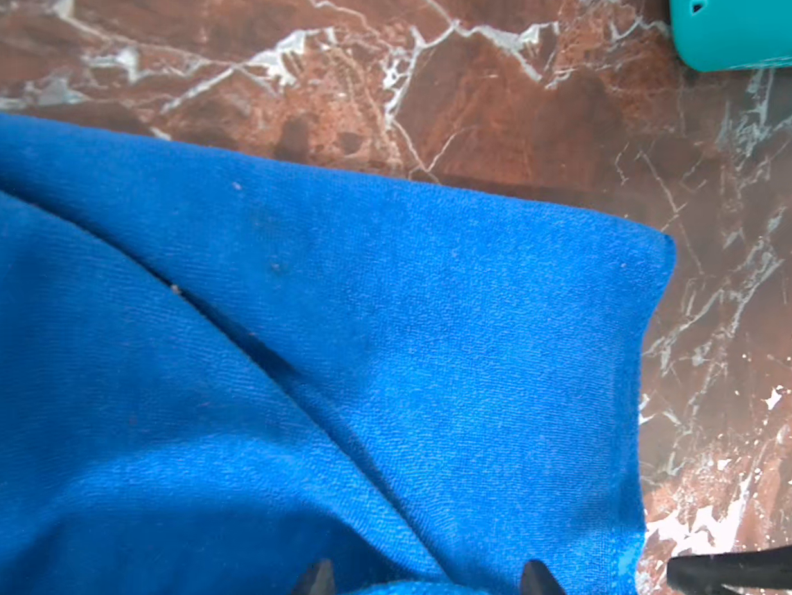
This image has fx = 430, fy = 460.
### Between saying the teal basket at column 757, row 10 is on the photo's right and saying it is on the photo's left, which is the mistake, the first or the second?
the second

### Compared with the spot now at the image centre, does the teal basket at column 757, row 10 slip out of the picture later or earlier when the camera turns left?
earlier

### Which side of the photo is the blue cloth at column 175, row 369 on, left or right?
left

